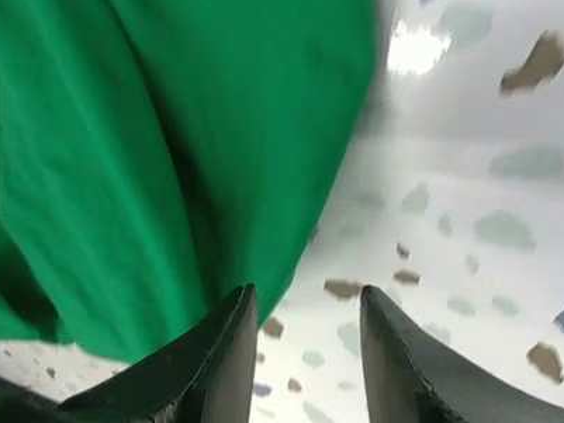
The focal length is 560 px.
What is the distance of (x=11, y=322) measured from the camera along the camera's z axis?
0.264 meters

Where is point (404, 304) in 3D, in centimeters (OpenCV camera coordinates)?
(4.8, 3.7, 21.6)

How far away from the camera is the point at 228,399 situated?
99mm

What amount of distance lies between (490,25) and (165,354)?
11.5 centimetres

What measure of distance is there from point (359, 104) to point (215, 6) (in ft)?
0.166

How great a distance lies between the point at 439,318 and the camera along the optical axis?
0.210 meters

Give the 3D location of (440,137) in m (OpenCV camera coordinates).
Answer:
(0.049, -0.023, 0.168)

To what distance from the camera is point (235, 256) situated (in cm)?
19.7

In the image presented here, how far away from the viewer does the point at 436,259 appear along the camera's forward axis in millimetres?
195

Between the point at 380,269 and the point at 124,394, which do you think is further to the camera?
the point at 380,269

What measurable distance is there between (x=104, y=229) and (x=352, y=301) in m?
0.104

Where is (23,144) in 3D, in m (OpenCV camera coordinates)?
(-0.090, -0.023, 0.198)

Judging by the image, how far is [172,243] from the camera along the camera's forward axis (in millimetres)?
182

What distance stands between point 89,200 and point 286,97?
75 mm

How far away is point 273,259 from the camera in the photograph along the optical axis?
0.193 meters

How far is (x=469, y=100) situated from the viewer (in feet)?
0.515

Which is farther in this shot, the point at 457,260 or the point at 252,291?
the point at 457,260

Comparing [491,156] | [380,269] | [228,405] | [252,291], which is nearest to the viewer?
[228,405]

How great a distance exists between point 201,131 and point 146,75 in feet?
0.081

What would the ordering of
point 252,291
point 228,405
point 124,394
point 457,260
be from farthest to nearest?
point 457,260 > point 252,291 > point 228,405 > point 124,394

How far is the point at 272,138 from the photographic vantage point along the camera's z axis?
0.175 meters

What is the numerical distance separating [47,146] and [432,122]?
126 millimetres

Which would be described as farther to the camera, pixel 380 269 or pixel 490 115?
pixel 380 269
